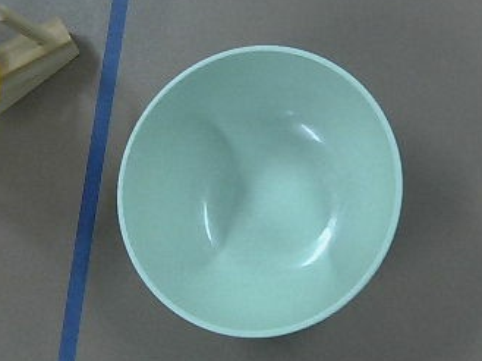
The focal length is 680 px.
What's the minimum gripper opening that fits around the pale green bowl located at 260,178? Best guess: 5.3 in.
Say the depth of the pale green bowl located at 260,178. I'd estimate 14.4 in.
